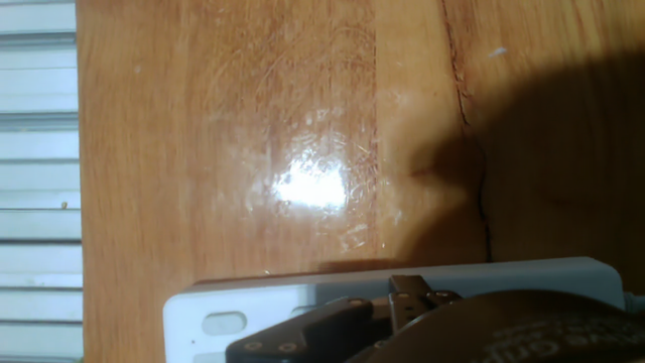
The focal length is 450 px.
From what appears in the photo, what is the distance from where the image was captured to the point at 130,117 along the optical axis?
0.255m

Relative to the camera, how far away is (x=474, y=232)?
0.790 feet

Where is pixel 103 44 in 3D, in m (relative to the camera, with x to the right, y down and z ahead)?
(-0.126, -0.077, 0.255)

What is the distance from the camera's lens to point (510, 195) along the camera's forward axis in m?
0.239

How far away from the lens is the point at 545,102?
23.7 cm

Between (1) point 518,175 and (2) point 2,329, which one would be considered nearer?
(1) point 518,175

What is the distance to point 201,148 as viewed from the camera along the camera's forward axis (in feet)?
0.826

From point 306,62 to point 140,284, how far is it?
0.505 ft

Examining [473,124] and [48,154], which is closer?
[473,124]

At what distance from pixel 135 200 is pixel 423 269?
0.161 meters

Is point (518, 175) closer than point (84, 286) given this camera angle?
Yes

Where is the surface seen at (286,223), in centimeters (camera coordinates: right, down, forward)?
(-2.3, 2.2, 24.9)

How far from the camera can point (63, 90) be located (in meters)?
0.259

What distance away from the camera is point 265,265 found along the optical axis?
25.0 cm

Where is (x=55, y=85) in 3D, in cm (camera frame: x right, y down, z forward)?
(-15.5, -5.6, 25.9)

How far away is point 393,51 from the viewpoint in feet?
0.798

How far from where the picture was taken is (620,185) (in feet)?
0.770

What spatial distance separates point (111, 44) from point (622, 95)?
0.899ft

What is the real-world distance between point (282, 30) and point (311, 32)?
1.6cm

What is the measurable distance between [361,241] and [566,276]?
3.87 inches
